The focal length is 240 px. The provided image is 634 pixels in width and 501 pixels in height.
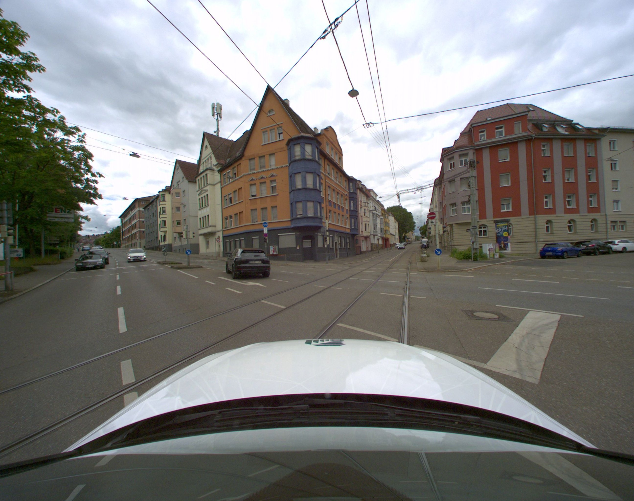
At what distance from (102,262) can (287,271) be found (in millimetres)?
17534

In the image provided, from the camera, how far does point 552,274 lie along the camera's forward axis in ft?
39.4

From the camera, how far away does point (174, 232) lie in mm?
50903

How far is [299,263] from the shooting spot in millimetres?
26581

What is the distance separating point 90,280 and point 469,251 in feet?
94.8

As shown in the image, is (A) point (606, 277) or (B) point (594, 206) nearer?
(A) point (606, 277)

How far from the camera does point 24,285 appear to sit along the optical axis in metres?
12.8

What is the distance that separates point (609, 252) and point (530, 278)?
2401 cm

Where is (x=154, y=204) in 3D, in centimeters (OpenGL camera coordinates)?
(-4651, 1218, -6618)

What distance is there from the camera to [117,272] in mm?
17832

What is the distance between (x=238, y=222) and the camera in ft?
109

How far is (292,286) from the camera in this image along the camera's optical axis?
10402 mm

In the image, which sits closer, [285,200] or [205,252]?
[285,200]

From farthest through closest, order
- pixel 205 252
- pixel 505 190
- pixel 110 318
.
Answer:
pixel 205 252 → pixel 505 190 → pixel 110 318

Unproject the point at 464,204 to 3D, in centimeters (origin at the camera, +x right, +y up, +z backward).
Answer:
(1994, 614, -3314)

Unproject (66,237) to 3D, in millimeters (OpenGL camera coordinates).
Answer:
(-43779, 1972, -40764)

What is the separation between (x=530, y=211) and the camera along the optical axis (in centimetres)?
3032

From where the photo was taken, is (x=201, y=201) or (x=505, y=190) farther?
(x=201, y=201)

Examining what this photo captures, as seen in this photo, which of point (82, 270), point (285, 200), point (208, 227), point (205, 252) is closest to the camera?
point (82, 270)

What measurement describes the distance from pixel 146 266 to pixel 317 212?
17638mm

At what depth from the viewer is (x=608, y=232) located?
102 feet

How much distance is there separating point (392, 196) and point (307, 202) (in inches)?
388

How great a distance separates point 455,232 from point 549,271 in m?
21.8
